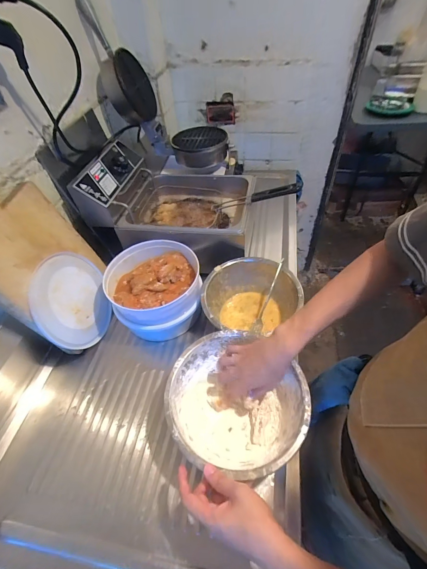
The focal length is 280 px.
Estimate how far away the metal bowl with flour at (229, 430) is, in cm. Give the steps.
Endpoints: (238, 332), (238, 481)
True span ≈ 26.3 cm
Span in the image = 481 - 332 = 149 px
Distance from the camera = focal length · true span / span in the image = 280 · 26.3 / 149 = 49.4 cm
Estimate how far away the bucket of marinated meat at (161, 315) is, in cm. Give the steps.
Endpoints: (154, 239), (154, 341)
True span ≈ 24.0 cm
Span in the image = 341 - 239 = 102 px
Distance from the camera = focal length · true span / span in the image = 280 · 24.0 / 102 = 65.9 cm
